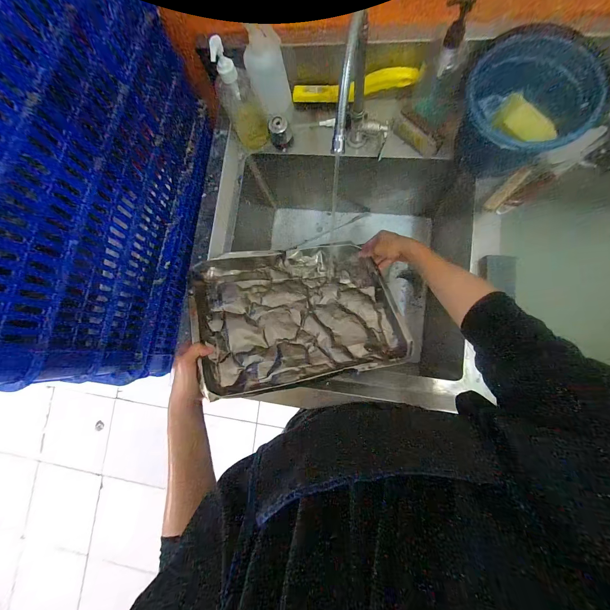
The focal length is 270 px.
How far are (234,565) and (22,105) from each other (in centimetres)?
48.6

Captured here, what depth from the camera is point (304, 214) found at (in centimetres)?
86.0

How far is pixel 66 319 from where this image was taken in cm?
33.4

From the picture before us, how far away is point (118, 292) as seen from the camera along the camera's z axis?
408 mm

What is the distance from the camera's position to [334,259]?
60.5cm

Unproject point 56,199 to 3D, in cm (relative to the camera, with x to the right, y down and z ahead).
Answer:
(-27.8, -11.8, 29.9)

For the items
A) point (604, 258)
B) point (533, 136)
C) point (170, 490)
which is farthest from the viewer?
point (604, 258)

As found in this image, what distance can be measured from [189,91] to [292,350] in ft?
1.756

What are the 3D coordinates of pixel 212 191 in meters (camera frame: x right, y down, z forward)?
(-0.217, -0.267, 0.623)

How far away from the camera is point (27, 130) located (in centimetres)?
26.2

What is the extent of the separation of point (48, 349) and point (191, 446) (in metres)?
0.215

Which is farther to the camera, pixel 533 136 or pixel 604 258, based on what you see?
pixel 604 258

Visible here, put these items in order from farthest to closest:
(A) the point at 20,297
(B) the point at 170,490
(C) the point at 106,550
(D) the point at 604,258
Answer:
(C) the point at 106,550, (D) the point at 604,258, (B) the point at 170,490, (A) the point at 20,297

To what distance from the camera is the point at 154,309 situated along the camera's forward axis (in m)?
0.497

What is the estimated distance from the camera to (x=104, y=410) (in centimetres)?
153.2

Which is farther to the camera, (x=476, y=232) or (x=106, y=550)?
(x=106, y=550)

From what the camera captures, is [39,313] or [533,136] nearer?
[39,313]

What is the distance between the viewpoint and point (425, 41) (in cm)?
46.5

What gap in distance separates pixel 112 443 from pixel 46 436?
305 millimetres

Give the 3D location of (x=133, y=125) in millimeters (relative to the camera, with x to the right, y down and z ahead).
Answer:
(-255, -268, 396)

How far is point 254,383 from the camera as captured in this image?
428mm

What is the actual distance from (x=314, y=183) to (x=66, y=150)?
596 mm

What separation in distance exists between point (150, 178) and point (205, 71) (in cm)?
28.5
